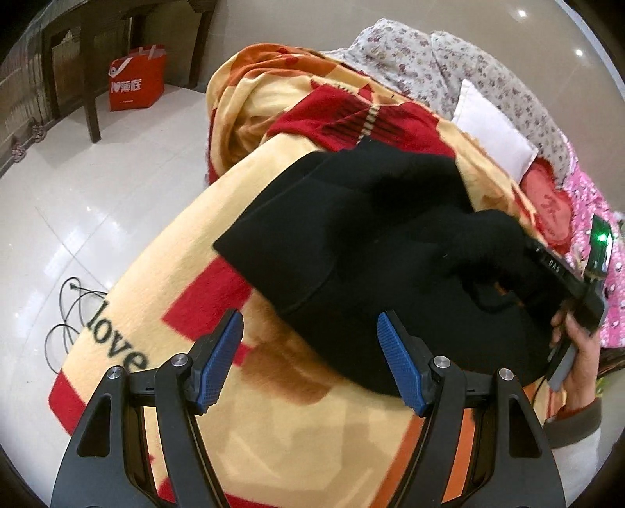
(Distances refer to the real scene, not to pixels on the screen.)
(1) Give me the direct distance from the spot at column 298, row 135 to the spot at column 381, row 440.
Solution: around 30.4 cm
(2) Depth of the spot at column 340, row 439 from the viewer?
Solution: around 12.1 cm
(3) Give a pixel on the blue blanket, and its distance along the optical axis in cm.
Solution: not in the image
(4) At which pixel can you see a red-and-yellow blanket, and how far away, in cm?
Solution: column 273, row 441, 10.9 cm
